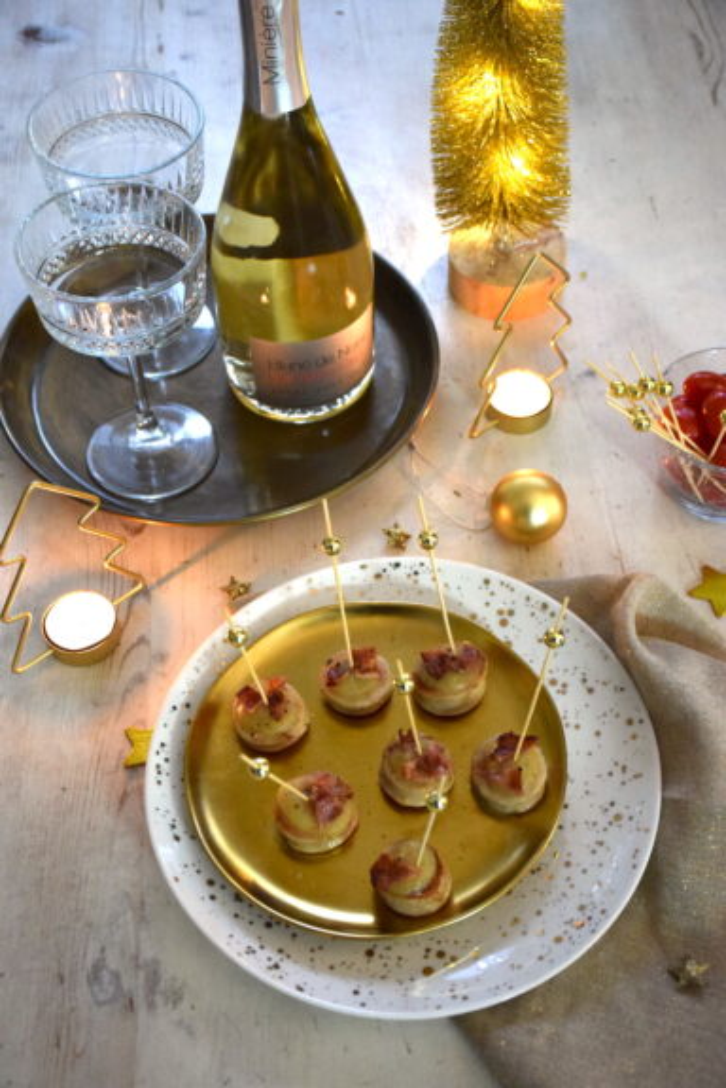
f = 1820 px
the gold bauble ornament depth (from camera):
862 mm
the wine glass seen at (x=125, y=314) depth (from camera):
826 mm
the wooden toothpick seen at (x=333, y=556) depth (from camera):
806 mm
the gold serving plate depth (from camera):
793 mm
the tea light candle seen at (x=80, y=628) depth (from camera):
843 mm
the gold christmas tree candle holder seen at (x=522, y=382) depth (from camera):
929 mm
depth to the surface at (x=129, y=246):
900 mm
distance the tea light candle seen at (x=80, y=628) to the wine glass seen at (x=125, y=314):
146 mm
